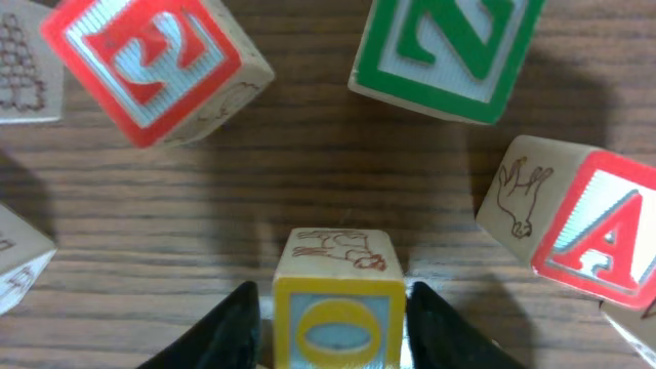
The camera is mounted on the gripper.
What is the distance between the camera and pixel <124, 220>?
about 4.1 inches
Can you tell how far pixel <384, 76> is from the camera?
about 2.5 inches
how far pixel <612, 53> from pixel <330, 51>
about 3.0 inches
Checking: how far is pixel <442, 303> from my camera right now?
about 3.1 inches
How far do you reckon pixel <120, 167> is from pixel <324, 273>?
about 2.8 inches
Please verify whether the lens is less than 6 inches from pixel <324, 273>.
yes
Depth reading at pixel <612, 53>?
about 3.5 inches
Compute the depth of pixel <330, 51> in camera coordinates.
about 3.6 inches
